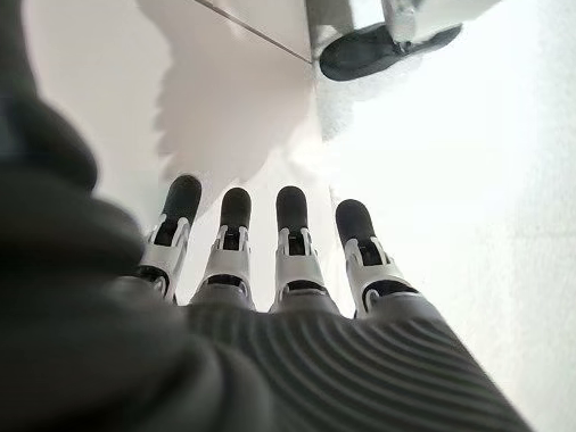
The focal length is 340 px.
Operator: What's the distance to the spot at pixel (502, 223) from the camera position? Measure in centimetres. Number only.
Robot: 55.6
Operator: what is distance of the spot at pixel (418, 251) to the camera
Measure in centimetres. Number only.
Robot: 59.8
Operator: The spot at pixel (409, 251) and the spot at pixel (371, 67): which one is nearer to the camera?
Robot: spot at pixel (371, 67)
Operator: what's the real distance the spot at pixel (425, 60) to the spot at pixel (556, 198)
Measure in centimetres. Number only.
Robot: 26.4
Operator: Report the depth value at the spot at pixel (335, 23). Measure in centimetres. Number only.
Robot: 50.4
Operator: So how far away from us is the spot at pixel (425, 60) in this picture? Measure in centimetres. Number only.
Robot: 52.0
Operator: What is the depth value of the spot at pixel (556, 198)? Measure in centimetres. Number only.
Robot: 53.0
